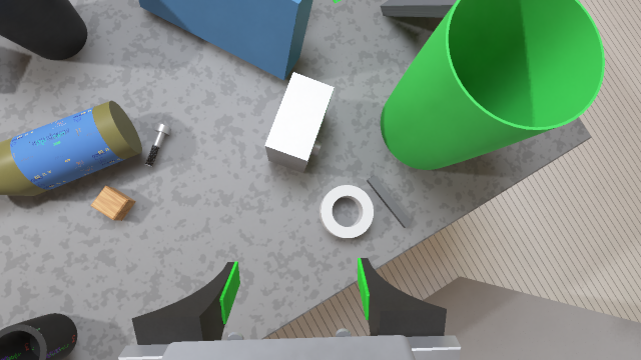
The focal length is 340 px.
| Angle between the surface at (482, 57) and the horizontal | 88 deg |
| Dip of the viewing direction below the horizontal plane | 80 deg |
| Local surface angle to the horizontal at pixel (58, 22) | 83 deg |
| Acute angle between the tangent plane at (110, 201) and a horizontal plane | 0 deg |
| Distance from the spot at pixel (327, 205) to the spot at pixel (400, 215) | 0.08 m |
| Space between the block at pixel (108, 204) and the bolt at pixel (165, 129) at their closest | 0.04 m |
